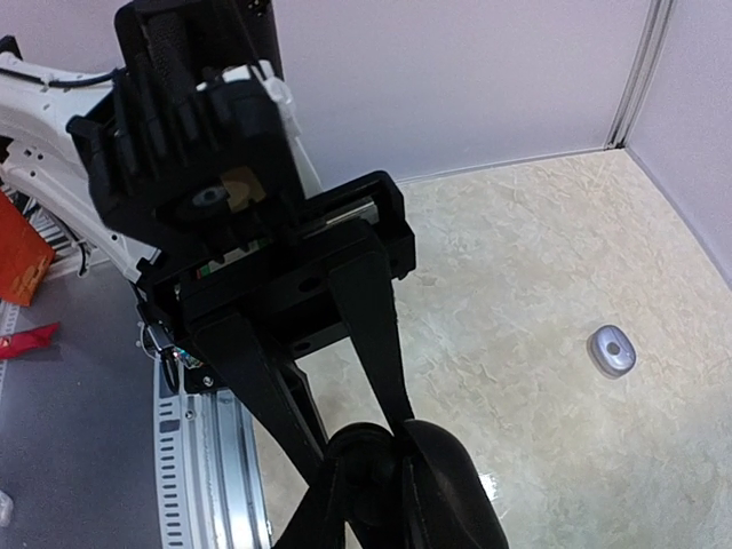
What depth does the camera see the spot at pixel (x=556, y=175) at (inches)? ~22.7 inches.
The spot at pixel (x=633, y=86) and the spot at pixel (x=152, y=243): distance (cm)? ~79.1 centimetres.
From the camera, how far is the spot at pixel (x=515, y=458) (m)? ~0.350 metres.
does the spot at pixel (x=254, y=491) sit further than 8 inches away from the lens Yes.
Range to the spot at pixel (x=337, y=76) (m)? ~0.472 metres.
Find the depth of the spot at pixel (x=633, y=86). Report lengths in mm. ~547 millimetres.
